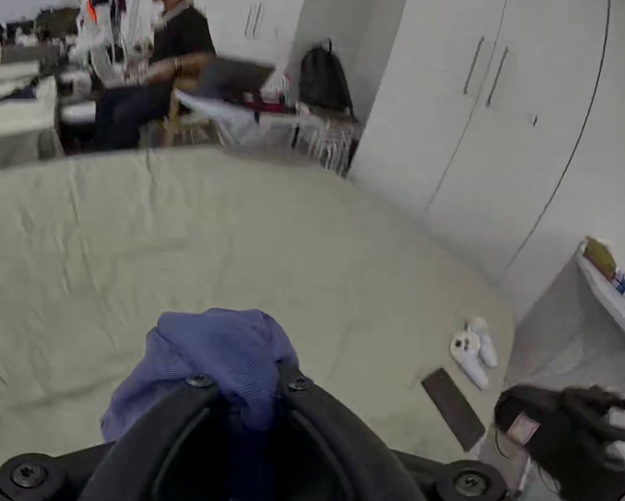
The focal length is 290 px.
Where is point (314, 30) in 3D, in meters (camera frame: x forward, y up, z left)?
(1.518, 1.408, -0.074)

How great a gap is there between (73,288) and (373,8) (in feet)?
8.118

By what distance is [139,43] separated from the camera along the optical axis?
216.1cm

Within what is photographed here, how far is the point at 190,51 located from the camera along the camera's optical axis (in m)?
1.144

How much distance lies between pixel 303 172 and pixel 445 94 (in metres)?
0.723

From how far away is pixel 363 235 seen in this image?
0.817 m

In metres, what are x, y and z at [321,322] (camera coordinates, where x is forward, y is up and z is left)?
(0.500, -0.126, -0.018)

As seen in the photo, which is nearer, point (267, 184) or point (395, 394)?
point (395, 394)

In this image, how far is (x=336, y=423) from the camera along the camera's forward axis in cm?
7.4

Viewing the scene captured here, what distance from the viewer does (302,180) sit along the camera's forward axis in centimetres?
98.9

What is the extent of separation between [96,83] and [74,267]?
164.46 inches

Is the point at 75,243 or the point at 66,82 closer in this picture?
the point at 75,243

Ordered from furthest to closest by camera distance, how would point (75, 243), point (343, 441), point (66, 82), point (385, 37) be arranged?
point (66, 82), point (385, 37), point (75, 243), point (343, 441)

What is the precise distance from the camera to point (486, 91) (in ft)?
3.061

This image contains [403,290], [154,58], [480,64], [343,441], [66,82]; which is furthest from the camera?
[66,82]

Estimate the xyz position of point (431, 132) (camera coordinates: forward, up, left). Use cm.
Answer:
(115.2, 50.3, -54.3)

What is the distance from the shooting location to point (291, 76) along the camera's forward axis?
1.646 m

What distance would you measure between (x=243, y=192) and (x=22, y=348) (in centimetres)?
65.2

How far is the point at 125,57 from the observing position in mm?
1515

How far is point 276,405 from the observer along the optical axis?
0.091 meters

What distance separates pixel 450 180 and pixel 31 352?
1.404m

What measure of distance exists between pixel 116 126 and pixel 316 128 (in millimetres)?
1098

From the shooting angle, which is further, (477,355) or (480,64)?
(480,64)
